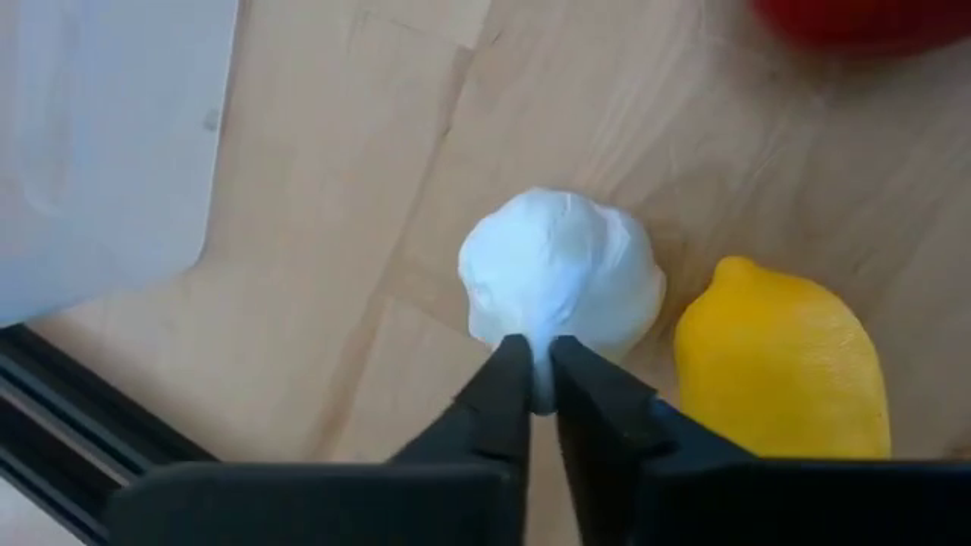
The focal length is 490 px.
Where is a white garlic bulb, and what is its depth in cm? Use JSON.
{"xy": [562, 273], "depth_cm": 11.8}
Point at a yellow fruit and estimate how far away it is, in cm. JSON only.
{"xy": [780, 378], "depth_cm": 11.1}
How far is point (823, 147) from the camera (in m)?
0.137
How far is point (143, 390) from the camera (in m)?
0.241
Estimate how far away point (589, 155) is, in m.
0.157
